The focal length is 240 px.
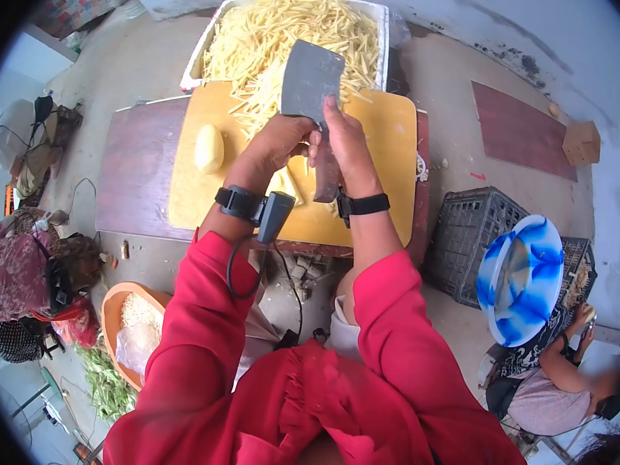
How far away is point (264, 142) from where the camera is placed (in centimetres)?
28.6

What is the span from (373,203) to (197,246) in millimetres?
227

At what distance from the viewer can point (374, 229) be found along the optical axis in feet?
0.980

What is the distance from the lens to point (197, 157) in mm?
476

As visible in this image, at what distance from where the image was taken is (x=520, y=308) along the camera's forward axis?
1.744ft

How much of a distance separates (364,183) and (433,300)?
77.6cm

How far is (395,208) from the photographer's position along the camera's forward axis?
51.6 cm

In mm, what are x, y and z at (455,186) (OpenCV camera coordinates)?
(562, -182, 794)

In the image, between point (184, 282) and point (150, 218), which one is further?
point (150, 218)

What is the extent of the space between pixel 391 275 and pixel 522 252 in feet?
2.172

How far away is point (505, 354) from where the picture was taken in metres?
0.673

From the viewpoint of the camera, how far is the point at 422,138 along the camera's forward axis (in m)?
0.529

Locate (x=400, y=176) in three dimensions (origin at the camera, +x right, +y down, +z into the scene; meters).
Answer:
(0.208, -0.132, 0.515)

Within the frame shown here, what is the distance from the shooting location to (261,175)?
0.990 ft

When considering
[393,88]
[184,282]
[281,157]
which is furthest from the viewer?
[393,88]

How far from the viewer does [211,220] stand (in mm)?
284

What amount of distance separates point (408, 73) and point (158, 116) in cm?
94.3

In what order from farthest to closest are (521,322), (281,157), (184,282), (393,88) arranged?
(393,88)
(521,322)
(281,157)
(184,282)

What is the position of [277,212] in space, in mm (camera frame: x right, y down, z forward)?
(-42, -26, 304)

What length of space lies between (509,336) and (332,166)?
2.138ft

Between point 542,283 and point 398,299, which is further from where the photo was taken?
point 542,283

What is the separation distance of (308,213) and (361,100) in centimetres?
31.1
